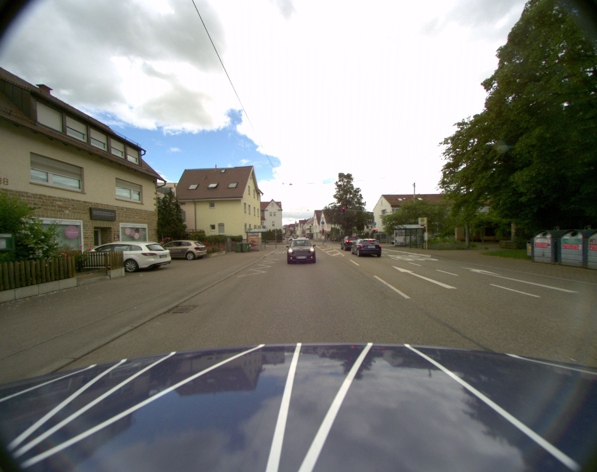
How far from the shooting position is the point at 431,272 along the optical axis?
10.2 metres

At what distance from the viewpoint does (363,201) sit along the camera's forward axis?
5493 centimetres

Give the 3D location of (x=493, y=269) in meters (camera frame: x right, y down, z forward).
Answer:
(9.87, 1.59, 10.69)

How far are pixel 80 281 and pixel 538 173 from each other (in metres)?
21.6

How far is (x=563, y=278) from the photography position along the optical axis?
829 centimetres

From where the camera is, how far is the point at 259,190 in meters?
35.9

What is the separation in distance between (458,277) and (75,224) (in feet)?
64.4

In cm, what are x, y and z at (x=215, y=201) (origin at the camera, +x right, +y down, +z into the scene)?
(-1134, -500, 2824)

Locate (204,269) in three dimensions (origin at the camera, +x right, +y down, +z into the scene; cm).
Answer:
(-536, 174, 1179)

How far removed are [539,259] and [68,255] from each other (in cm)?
2162

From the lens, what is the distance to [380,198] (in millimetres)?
59780

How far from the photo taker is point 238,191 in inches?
1112

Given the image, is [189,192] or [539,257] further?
[189,192]

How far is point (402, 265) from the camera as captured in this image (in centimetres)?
1277

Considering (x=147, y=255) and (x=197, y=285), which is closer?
(x=197, y=285)

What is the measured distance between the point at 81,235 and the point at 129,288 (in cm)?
817

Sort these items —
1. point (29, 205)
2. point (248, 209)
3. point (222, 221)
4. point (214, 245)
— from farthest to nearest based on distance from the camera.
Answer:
point (248, 209) → point (222, 221) → point (214, 245) → point (29, 205)

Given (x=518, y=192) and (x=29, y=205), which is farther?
(x=518, y=192)

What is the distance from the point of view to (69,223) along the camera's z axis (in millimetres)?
11431

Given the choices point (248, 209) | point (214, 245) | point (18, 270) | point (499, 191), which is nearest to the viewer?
point (18, 270)

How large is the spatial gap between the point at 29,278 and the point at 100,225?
8.98 metres

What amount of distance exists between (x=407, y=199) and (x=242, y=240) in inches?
1898

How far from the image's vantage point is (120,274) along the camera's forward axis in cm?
872
